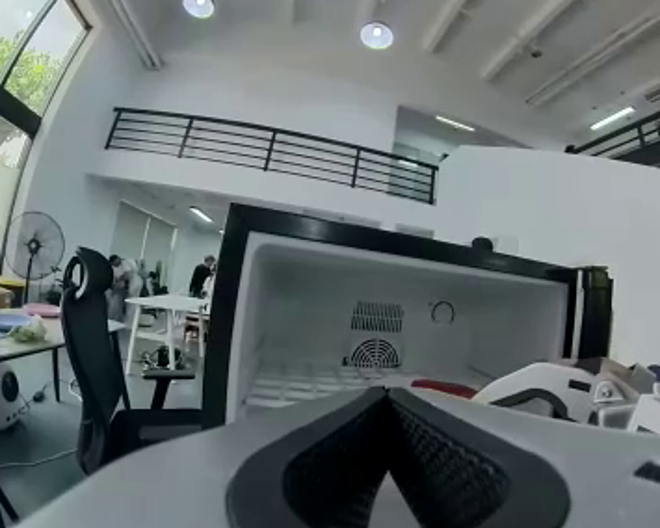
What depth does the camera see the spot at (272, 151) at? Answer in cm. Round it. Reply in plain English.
Measured from the camera, the spot at (272, 151) is 447cm away.

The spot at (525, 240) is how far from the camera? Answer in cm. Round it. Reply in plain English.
The depth of the spot at (525, 240) is 247cm.

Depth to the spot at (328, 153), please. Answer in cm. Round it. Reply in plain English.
The depth of the spot at (328, 153) is 459cm.

